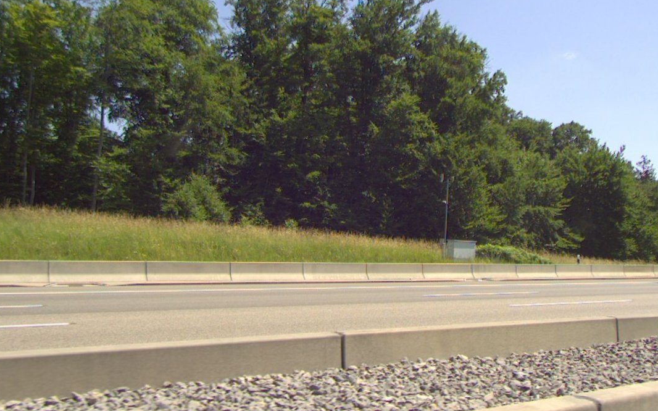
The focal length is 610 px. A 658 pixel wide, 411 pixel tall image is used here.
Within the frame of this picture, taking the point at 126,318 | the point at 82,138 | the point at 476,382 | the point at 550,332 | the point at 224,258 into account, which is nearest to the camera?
the point at 476,382

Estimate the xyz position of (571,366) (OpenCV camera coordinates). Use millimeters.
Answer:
(1859, 1193, 4690)

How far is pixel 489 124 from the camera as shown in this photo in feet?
191

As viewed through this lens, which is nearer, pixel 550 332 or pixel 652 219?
pixel 550 332

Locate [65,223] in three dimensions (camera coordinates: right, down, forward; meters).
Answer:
(-12.29, 0.81, 27.86)

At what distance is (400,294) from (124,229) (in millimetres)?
15874

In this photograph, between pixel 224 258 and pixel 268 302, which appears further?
pixel 224 258

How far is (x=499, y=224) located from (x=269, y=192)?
22.3m

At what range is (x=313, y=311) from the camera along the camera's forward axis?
13033 mm

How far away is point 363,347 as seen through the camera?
4698mm

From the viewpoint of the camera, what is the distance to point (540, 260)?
118ft

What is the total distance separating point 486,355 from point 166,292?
13.6 metres

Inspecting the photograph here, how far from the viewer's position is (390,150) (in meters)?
54.9

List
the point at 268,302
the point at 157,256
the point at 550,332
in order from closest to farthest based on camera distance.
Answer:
1. the point at 550,332
2. the point at 268,302
3. the point at 157,256

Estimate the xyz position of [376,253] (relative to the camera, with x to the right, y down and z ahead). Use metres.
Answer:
(2.71, 2.71, 35.17)

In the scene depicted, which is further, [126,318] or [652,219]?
[652,219]

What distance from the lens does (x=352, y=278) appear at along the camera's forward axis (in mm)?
26658

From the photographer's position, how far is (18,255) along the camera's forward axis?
2414cm

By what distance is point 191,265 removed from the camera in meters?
24.1

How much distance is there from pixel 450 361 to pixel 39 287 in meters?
15.9

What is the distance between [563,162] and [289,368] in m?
72.7

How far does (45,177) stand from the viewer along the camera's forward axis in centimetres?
7200

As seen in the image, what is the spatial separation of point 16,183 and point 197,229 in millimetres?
43171
